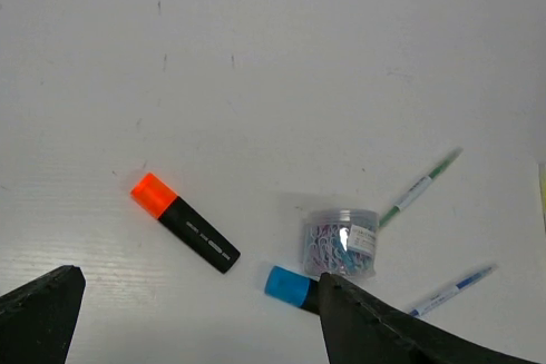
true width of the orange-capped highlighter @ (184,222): 27 mm
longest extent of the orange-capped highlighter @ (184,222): 104 mm
